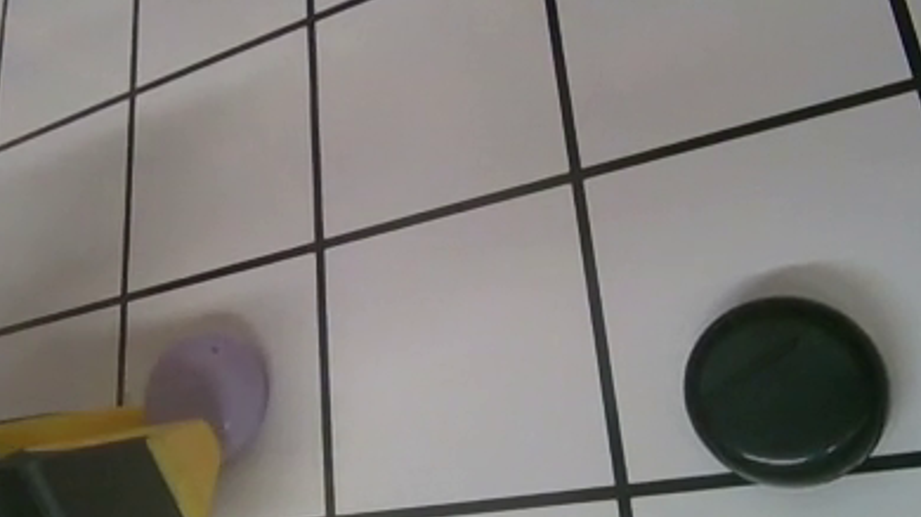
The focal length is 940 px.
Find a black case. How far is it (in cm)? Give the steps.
Pixel: (787, 388)
Endpoints: (786, 296), (786, 485)
Apparent size = 485 - 296 = 189 px
Real size ≈ 4.8 cm
Depth = focal length × real size / apparent size = 940 × 4.8 / 189 = 23.9 cm
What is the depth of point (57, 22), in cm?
48.0
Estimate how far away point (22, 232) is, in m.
0.446
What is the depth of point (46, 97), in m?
0.468
